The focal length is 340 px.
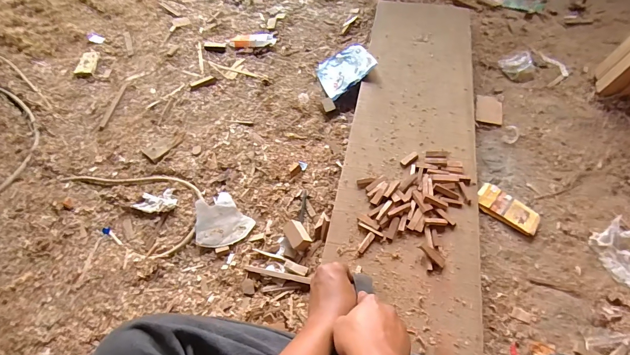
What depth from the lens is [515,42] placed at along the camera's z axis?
1006 millimetres

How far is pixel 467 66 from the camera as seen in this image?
34.98 inches

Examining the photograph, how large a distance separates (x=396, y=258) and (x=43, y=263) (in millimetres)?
704

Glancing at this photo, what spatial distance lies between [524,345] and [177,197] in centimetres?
72.9

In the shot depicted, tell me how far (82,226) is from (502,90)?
1.065 m

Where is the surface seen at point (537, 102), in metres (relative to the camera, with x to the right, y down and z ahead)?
(0.564, -0.191, 0.868)

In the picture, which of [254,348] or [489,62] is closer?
[254,348]

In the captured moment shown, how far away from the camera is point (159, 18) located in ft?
3.769

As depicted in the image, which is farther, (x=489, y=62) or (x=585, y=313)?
(x=489, y=62)

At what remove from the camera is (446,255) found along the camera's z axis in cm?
62.3

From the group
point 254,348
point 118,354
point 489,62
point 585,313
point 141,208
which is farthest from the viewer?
point 489,62

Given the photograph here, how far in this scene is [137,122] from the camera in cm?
91.2

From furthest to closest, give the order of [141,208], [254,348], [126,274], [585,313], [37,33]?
1. [37,33]
2. [141,208]
3. [126,274]
4. [585,313]
5. [254,348]

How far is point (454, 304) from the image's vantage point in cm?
57.7

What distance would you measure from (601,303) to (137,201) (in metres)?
0.934

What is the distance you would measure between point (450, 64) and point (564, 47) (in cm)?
37.5

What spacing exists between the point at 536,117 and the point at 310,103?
564mm

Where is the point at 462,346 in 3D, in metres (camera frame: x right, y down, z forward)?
(0.235, 0.268, 0.545)

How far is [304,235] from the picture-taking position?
700mm

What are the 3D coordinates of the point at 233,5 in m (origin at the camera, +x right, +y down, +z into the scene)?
(-0.292, -0.616, 1.225)

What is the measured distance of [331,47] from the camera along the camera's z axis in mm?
1054

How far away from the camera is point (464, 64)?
0.892 meters

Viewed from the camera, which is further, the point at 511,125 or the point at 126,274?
the point at 511,125
